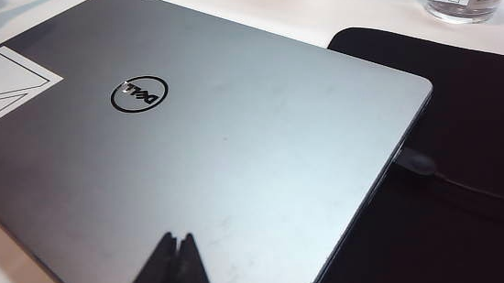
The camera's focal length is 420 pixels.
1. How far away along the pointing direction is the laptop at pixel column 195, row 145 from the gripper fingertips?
Looks like 127 mm.
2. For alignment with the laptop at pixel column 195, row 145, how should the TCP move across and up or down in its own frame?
The gripper should go 8 mm to the left and 73 mm down.
